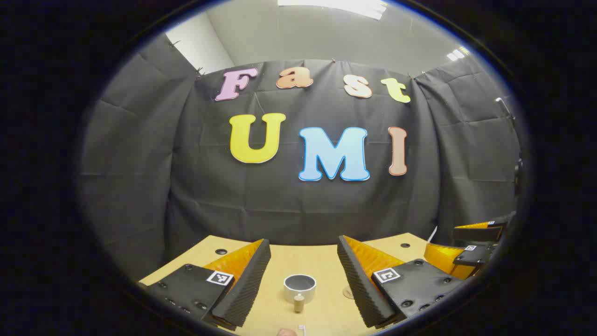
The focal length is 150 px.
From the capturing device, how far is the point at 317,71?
79.6 centimetres

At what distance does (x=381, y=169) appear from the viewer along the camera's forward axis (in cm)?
77.7

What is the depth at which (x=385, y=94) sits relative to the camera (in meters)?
0.80

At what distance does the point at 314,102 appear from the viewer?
2.586ft

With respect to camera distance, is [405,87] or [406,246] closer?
[406,246]

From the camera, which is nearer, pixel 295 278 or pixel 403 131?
pixel 295 278

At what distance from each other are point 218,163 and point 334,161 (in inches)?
25.44

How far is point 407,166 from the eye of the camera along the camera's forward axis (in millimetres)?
776

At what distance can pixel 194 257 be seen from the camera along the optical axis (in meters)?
0.41

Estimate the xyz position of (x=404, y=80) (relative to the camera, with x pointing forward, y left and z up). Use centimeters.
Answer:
(79.1, -89.7, 89.7)

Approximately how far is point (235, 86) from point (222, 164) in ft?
2.04

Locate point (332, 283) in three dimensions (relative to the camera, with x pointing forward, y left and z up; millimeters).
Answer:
(343, -106, -405)

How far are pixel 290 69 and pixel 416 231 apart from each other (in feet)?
5.25

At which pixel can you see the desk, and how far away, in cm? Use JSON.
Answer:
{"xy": [298, 259], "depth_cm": 52.7}

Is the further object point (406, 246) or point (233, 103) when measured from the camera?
point (233, 103)

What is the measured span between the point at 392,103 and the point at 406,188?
2.188ft

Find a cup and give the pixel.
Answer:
[299,287]

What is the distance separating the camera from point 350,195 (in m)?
0.77

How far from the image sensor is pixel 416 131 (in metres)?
0.78
